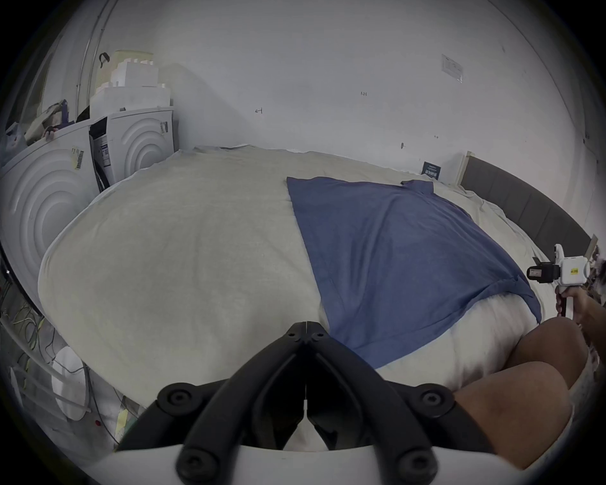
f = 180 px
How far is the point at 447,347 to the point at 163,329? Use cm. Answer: Best guess: 33.6 centimetres.
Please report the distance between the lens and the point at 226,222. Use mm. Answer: It's about 307 millimetres away.
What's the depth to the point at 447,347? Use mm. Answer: Estimated at 157 millimetres.
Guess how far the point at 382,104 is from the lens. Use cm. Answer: 87.0 centimetres or so.
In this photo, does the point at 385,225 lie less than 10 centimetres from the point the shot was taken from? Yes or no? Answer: No
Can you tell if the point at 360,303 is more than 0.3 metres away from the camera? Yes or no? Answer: No
